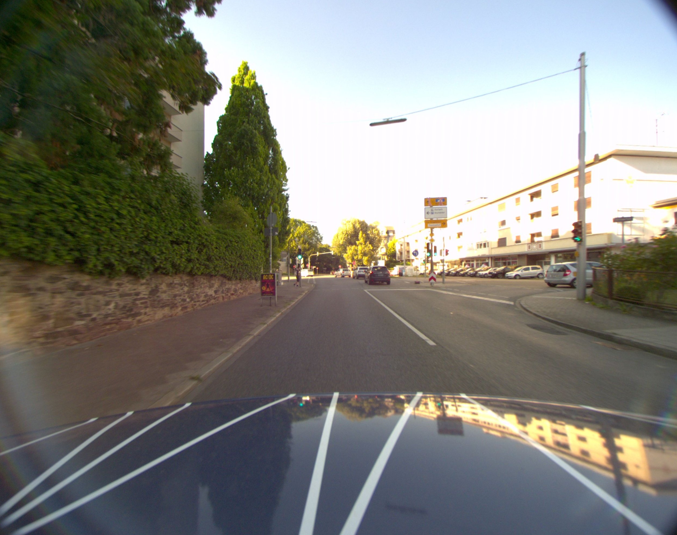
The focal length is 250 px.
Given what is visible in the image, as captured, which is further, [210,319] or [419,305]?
[419,305]

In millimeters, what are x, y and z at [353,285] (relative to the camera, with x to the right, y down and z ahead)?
(1335, 1590, 22236)

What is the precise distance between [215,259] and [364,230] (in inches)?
2597

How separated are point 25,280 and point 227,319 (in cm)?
428

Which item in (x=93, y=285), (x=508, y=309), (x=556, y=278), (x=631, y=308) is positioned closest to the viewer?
(x=93, y=285)

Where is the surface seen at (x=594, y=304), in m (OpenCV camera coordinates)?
(9.05, 1.32, 8.78)

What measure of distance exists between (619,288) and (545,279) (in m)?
7.28

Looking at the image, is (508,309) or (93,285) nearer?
(93,285)

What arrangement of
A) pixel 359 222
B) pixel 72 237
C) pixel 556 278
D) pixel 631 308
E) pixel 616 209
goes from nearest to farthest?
pixel 72 237 → pixel 631 308 → pixel 556 278 → pixel 616 209 → pixel 359 222

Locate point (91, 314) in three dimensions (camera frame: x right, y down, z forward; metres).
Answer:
(-4.86, 0.93, 4.79)

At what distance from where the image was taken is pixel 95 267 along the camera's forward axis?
4.63 metres

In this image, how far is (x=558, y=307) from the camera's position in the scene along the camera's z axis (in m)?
9.04

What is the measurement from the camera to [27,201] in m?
3.70

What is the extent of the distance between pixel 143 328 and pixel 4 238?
3298 millimetres

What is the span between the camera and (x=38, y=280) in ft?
13.0

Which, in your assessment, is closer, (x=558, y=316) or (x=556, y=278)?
(x=558, y=316)

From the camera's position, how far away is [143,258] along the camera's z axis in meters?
5.69

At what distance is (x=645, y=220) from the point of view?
2489 centimetres

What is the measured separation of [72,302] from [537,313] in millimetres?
12346

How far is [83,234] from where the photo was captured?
4.45m

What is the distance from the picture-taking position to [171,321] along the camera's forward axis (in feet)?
23.1

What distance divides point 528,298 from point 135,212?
15.5 meters

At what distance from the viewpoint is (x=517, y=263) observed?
36.8m
